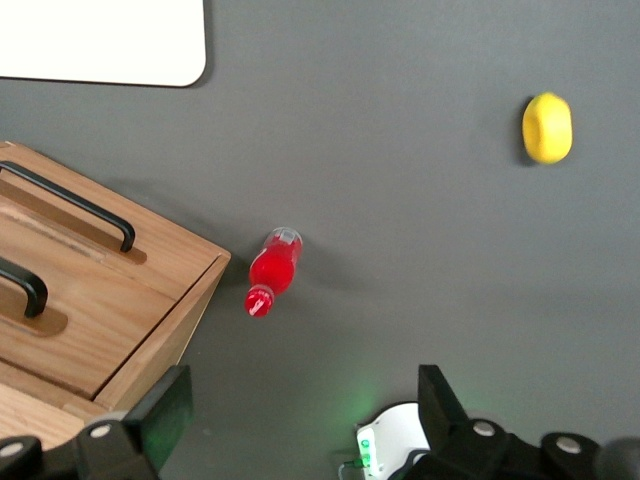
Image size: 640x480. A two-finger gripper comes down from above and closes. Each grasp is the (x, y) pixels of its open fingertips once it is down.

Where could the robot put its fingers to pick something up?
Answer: [[241, 284], [283, 299]]

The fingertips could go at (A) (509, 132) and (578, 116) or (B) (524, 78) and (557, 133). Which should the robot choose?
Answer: A

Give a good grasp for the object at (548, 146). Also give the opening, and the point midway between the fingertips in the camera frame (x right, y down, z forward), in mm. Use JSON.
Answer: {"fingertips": [[512, 150], [577, 106]], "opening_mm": 89, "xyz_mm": [274, -139, 476]}

